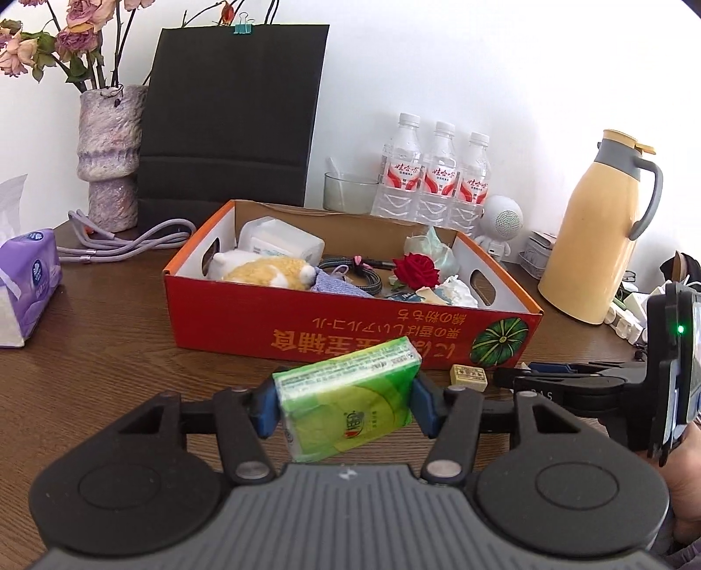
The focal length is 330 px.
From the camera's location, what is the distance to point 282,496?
0.051 meters

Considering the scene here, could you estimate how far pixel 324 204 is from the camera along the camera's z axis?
0.493 m

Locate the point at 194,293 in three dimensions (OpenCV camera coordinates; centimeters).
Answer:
(-11.4, -0.1, 22.3)

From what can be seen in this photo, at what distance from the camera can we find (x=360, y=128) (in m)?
0.488

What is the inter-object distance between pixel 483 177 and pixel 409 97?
181 mm

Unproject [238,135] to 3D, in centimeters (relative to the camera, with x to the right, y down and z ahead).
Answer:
(-14.6, -20.9, 38.1)

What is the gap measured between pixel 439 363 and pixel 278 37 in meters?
0.433

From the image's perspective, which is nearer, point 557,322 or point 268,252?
point 268,252

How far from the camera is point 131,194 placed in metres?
0.431

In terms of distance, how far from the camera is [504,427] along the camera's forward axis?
0.088 metres

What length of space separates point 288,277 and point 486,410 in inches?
8.44

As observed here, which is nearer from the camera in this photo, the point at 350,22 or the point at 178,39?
the point at 178,39

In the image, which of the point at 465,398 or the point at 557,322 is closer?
the point at 465,398

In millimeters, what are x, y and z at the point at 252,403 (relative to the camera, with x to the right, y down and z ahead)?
(-32, 36, 101)

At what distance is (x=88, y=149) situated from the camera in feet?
1.119

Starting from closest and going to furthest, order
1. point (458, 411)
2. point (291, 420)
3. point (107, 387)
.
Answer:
point (458, 411) < point (291, 420) < point (107, 387)

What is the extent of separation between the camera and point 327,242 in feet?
1.470

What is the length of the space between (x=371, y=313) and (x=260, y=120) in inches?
11.93

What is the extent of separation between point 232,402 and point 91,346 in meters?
0.236

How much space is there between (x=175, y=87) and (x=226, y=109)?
0.089 metres

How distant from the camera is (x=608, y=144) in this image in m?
0.351

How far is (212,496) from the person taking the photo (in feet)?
0.158

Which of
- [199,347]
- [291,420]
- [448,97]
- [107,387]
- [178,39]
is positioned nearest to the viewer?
[291,420]
